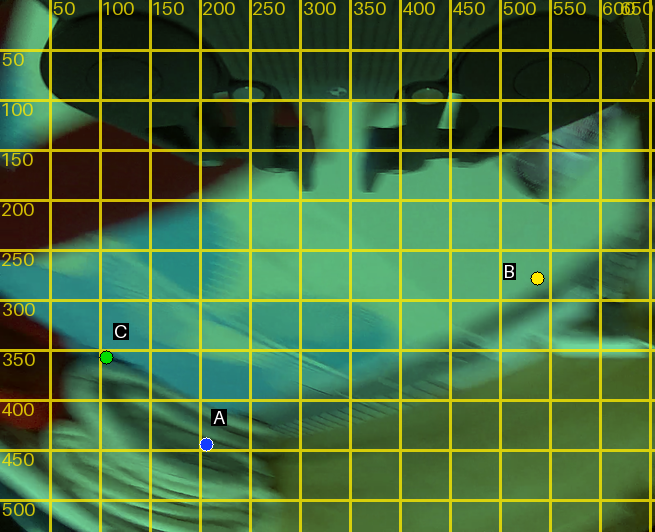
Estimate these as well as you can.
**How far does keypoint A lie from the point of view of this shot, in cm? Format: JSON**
{"estimate_cm": 60.3}

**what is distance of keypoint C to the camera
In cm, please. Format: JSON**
{"estimate_cm": 52.8}

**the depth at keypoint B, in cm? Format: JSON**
{"estimate_cm": 38.9}

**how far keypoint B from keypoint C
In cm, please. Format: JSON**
{"estimate_cm": 86.8}

